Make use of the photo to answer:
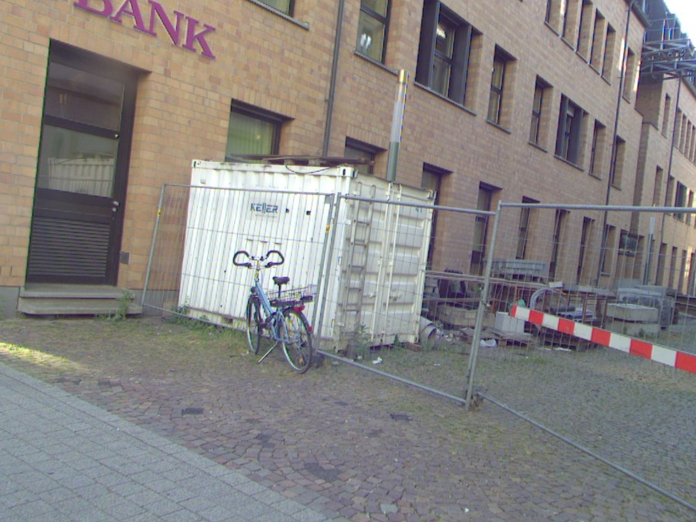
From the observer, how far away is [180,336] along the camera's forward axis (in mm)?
8866

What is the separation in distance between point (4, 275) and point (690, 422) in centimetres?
843

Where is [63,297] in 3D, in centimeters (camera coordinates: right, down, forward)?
(-385, 48, 911)

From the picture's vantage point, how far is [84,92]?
21.5 m

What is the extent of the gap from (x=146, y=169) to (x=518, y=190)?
13150mm

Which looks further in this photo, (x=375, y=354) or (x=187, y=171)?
(x=187, y=171)

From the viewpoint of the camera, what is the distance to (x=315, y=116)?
12.5 metres

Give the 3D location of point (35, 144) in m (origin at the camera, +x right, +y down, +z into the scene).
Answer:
(-4.02, -1.46, 8.71)

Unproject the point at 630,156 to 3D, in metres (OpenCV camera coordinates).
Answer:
(13.13, -4.65, 29.09)

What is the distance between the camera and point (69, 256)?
960 centimetres

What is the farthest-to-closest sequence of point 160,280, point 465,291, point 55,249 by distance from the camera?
point 465,291 > point 160,280 > point 55,249

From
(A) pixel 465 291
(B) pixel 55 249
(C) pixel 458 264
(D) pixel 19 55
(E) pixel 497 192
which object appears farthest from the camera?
(E) pixel 497 192

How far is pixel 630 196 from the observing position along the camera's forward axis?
29605mm

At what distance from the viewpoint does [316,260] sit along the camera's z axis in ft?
27.9

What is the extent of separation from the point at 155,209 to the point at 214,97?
2064 mm

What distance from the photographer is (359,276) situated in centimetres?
875

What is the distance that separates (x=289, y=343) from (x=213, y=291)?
9.28 feet

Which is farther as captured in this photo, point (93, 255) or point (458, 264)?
point (458, 264)

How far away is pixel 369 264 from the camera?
29.0 feet

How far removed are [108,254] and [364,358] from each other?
437cm

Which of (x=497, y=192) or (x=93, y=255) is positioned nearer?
(x=93, y=255)

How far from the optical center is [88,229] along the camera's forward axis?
9771 mm

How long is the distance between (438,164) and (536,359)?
7.52m
